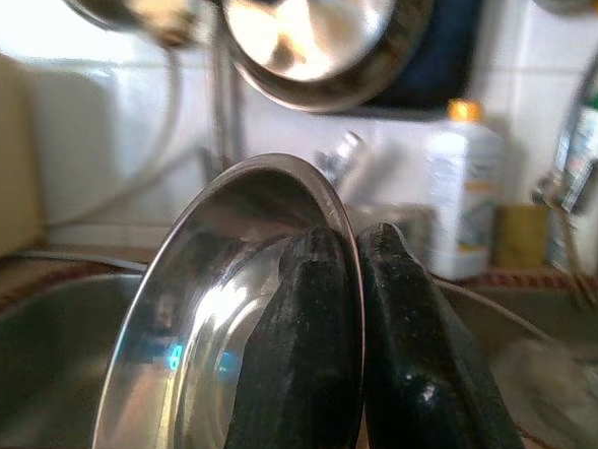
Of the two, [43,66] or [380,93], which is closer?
[380,93]

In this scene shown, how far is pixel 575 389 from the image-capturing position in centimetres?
47.1

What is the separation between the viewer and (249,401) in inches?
2.35

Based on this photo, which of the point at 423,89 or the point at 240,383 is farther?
the point at 423,89

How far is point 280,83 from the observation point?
0.52 metres

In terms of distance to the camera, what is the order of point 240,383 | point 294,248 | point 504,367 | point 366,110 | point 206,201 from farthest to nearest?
1. point 366,110
2. point 504,367
3. point 206,201
4. point 294,248
5. point 240,383

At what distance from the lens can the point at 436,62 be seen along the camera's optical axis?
0.51 m

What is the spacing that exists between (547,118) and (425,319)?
620 millimetres

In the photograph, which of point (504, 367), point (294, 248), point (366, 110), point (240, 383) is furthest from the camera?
point (366, 110)

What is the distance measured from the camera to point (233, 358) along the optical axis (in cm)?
18.6

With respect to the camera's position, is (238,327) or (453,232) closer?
(238,327)

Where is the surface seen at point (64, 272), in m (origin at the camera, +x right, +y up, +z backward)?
(-0.311, -0.064, -0.552)

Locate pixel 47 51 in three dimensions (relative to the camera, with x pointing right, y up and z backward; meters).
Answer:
(-0.359, 0.247, -0.591)

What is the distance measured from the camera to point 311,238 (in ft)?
0.30

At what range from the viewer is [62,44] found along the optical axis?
0.59m

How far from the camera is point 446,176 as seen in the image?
0.51 metres

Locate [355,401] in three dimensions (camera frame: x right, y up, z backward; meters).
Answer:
(0.009, -0.027, -0.063)

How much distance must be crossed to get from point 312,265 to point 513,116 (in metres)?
0.59

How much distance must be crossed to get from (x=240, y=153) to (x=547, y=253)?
0.47 meters

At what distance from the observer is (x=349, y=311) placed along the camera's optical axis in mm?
71

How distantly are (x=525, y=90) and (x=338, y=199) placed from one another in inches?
22.52

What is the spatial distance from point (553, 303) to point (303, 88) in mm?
435

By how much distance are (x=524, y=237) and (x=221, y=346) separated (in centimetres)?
52.3
